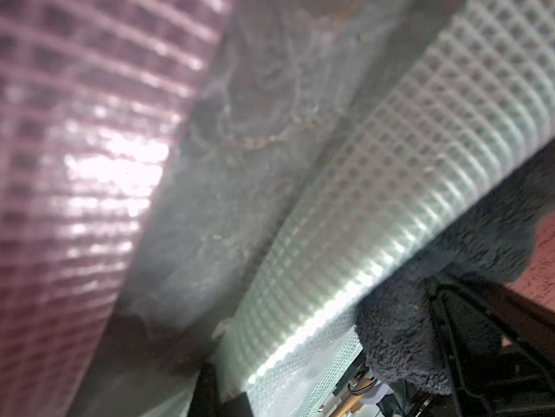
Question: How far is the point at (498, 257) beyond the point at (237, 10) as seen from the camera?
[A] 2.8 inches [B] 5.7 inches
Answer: B

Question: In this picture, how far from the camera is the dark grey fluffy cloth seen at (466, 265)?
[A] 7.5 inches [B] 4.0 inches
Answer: A

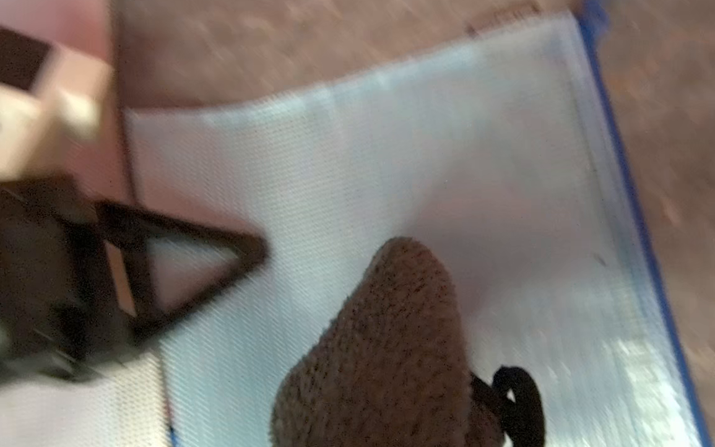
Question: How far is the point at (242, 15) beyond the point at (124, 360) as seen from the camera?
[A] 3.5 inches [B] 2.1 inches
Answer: A

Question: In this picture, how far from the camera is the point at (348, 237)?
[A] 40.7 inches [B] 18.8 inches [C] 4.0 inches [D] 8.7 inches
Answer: D

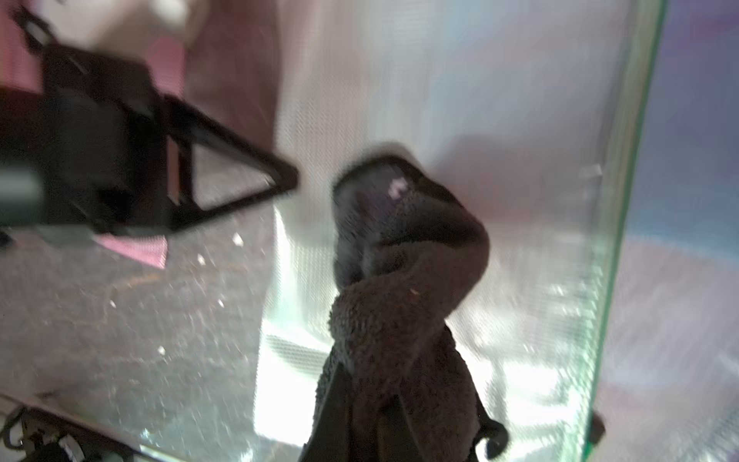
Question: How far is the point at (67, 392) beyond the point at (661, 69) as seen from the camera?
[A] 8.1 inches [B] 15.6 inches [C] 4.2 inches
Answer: A

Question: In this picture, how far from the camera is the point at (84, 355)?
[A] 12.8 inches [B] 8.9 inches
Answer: A

